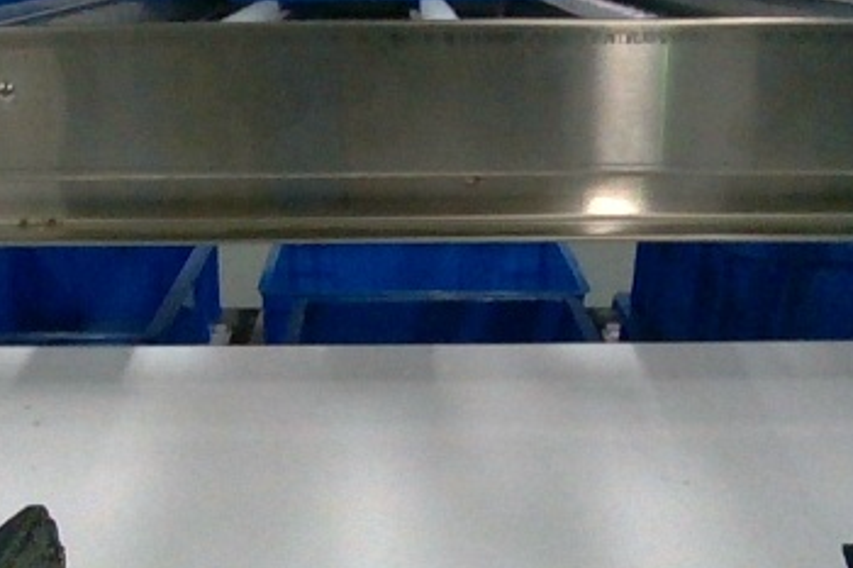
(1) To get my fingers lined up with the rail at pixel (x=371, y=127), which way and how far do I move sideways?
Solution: left 1.8 cm
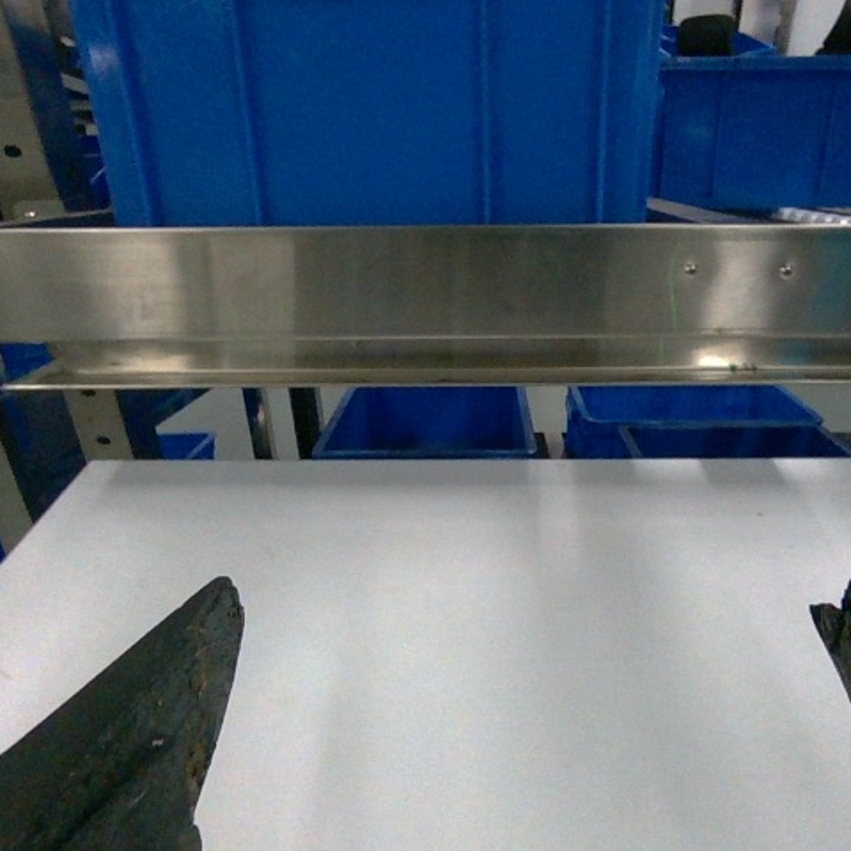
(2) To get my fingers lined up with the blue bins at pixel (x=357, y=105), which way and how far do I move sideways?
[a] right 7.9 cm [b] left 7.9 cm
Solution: [b] left 7.9 cm
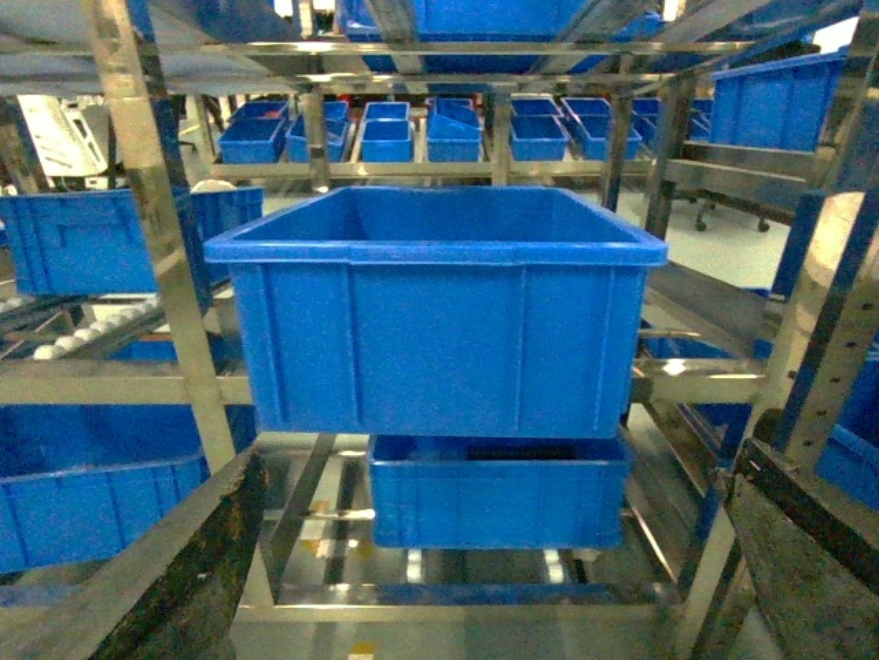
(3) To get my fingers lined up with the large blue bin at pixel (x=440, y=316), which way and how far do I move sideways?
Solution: left 1.9 cm
